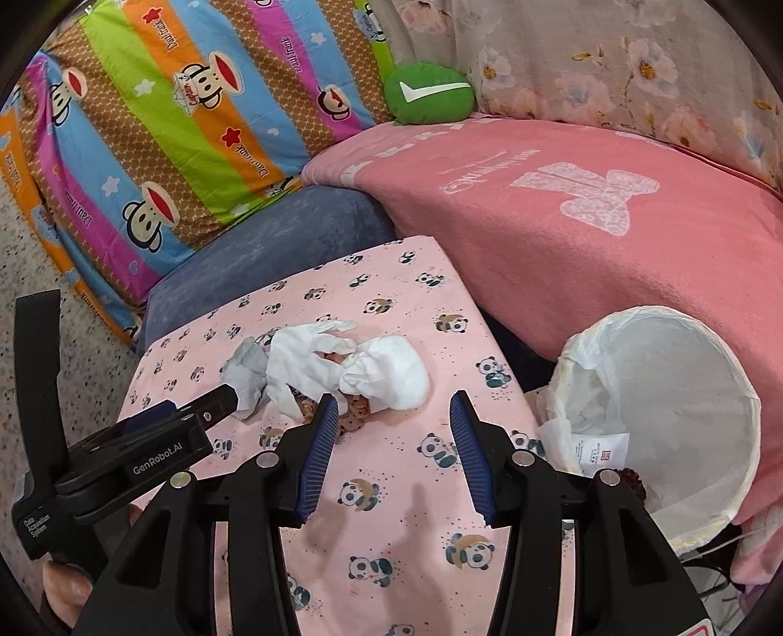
> Using depth, how far is the white glove at column 294, row 365 from the white tissue at column 387, row 372?
3.7 inches.
> From this photo, how wide is the white tissue at column 387, row 372?
3.0 inches.
> Roughly how far is the pink blanket at column 564, row 226 from the green pillow at column 422, row 93 in the actual scene?
37.4 inches.
> camera to the pink blanket at column 564, row 226 distance pls
13.0 inches.
